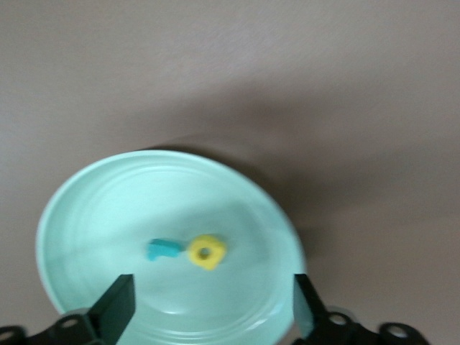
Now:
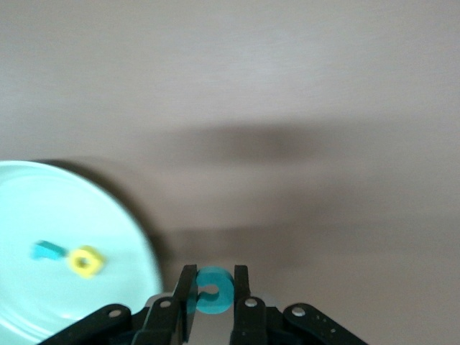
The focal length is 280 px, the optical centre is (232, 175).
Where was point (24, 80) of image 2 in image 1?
[104, 63]
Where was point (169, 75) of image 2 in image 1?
[274, 13]
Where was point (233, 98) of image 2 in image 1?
[356, 23]
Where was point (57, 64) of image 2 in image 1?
[138, 34]
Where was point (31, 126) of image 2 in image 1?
[120, 114]
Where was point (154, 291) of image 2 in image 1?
[299, 265]
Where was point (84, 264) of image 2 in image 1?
[206, 255]
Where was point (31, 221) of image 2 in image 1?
[141, 220]
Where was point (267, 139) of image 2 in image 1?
[401, 64]
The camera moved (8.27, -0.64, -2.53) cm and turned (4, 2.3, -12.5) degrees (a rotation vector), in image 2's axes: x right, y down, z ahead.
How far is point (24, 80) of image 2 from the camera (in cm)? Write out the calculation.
Match in image 1: (104, 63)
Lens distortion: small
Without the rotation = (104, 63) rotated by (-4, -2.3, 12.5) degrees = (119, 58)
Disparity in x = 119 - 24 = 95 px
Pixels from centre = 119 - 232 = -113 px
Depth = (focal length * move right - pixels from centre * move ahead) / disparity = (280 * 8.27 - (-113) * (-2.53)) / 95 = (2315.6 - 285.89) / 95 = 2029.71 / 95 = 21.4 cm
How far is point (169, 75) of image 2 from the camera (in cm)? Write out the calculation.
Match in image 1: (274, 13)
Lens distortion: small
Without the rotation = (274, 13) rotated by (-4, -2.3, 12.5) degrees = (292, 50)
Disparity in x = 292 - 169 = 123 px
Pixels from centre = 292 - 232 = 60 px
Depth = (focal length * move right - pixels from centre * move ahead) / disparity = (280 * 8.27 - 60 * (-2.53)) / 123 = (2315.6 - (-151.8)) / 123 = 2467.4 / 123 = 20.1 cm
